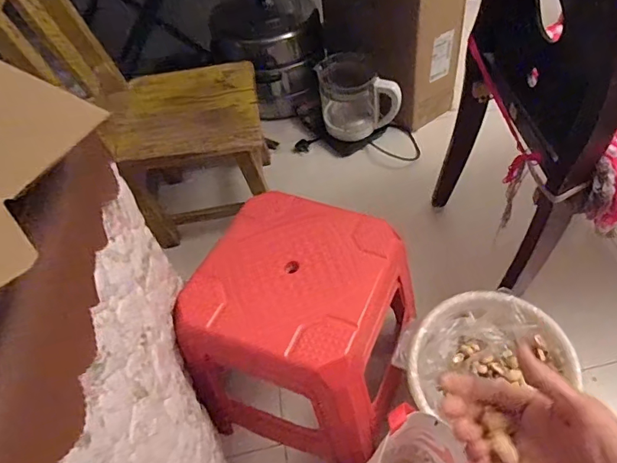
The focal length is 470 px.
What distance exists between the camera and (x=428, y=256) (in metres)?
1.244

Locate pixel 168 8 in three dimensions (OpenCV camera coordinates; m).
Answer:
(-0.428, -0.705, 1.552)

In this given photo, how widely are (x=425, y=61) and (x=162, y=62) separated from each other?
89.8 cm

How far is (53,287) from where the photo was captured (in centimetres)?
32.4

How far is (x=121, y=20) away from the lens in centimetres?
152.9

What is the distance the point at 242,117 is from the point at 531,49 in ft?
1.959

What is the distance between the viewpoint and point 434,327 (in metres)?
0.705

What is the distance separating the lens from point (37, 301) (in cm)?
31.3

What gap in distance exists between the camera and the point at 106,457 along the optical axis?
0.380 m

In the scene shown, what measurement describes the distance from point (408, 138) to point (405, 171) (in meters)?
0.119

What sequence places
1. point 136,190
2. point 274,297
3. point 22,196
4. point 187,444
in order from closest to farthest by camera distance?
point 22,196 → point 187,444 → point 274,297 → point 136,190

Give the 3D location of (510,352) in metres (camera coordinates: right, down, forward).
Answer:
(0.307, 0.184, 0.669)

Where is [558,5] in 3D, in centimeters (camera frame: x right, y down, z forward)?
(33.1, -30.0, 56.7)

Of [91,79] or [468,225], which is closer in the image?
[91,79]

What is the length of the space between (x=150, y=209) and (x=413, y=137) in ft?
2.441

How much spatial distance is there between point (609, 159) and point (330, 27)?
1012 mm

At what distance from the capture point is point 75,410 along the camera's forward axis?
309mm

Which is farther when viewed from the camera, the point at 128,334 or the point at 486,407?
the point at 128,334

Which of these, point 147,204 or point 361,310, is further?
point 147,204

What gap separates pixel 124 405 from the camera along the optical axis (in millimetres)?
423

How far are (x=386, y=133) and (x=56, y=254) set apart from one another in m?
1.121

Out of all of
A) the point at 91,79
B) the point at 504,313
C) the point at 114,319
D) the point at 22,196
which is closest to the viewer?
the point at 22,196

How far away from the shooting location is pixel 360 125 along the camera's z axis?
4.283 feet
